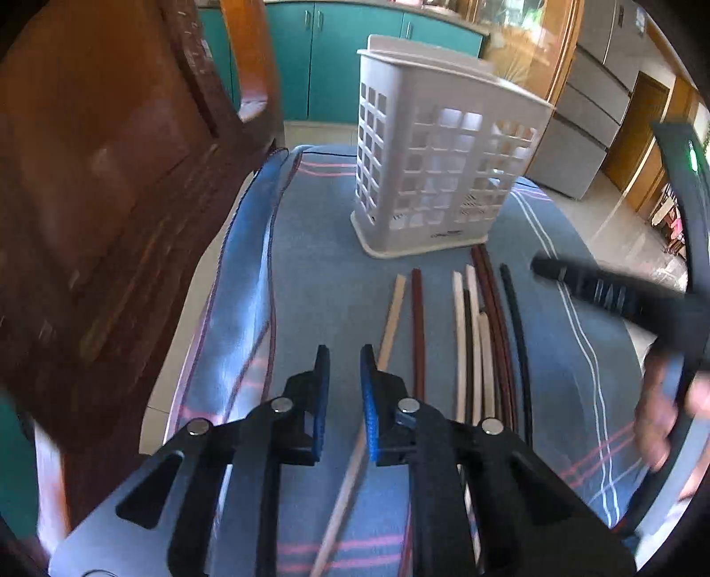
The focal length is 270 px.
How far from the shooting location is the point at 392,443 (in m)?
0.066

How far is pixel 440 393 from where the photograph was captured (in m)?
0.153

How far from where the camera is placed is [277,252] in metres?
0.200

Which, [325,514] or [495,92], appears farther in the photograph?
[495,92]

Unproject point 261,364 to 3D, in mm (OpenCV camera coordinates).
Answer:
(-48, 46, 153)

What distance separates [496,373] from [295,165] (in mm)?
263

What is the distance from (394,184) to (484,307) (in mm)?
117

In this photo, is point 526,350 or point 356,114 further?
point 356,114

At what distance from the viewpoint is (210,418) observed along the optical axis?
130 mm

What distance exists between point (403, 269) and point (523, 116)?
0.551 ft

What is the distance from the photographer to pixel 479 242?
9.41 inches

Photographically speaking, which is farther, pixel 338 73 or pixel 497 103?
pixel 338 73

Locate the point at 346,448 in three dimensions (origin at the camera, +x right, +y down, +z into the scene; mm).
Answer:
(2, 88, 130)

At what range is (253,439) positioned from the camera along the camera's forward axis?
0.062m

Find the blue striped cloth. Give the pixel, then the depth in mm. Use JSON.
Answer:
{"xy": [320, 275], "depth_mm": 195}

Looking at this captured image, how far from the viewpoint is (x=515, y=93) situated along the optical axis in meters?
0.134

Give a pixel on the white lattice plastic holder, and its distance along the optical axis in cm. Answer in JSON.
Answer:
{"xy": [426, 178], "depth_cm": 19.2}

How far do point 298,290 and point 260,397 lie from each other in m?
0.076

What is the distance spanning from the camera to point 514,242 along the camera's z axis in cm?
24.1
